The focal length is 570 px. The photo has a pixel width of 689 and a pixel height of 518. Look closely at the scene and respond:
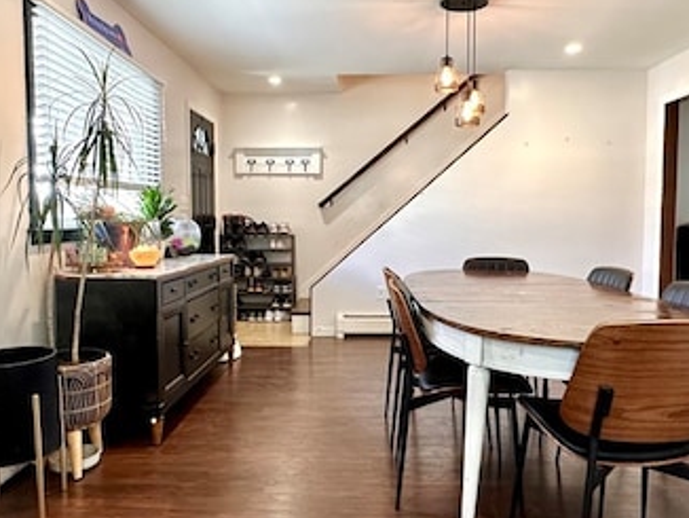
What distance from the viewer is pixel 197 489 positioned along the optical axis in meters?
2.51

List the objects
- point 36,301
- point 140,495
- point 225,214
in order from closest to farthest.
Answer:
point 140,495
point 36,301
point 225,214

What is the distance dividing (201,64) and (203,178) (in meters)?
1.18

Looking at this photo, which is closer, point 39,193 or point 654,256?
point 39,193

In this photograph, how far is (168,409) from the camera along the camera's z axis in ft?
10.3

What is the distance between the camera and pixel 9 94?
271 centimetres

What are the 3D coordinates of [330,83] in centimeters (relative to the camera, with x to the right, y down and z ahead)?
(-14, -195, 640)

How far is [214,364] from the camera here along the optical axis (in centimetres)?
425

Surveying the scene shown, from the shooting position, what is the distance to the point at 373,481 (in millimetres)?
2571

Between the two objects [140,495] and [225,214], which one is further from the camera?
[225,214]

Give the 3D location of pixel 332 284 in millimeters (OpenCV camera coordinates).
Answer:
(-103, 253, 5720)

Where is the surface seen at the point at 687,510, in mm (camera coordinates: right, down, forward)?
(1412, 1031, 2315)

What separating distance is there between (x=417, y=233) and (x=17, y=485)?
3.98 metres

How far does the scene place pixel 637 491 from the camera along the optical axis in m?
2.49

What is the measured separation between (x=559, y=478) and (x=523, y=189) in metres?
3.54

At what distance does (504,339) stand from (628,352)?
1.21ft

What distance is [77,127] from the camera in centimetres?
340

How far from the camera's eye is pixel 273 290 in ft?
22.5

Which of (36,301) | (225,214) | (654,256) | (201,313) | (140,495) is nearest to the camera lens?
(140,495)

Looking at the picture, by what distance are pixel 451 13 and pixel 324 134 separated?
334 cm

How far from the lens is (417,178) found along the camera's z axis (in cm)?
690

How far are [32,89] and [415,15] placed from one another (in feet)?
8.27

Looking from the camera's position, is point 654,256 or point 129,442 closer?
point 129,442
